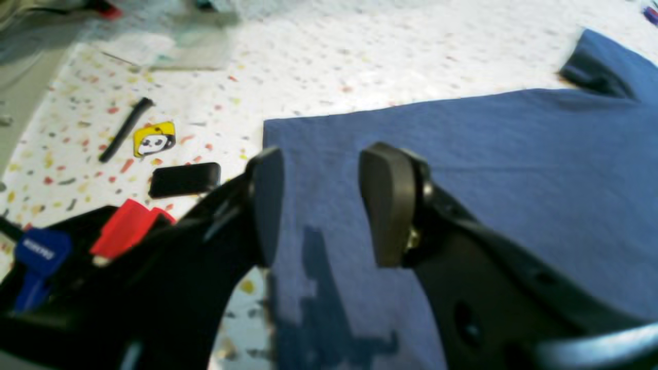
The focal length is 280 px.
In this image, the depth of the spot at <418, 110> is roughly 12.9 inches.
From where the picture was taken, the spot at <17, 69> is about 15.6 inches away.
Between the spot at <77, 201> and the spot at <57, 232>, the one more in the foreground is the spot at <57, 232>.
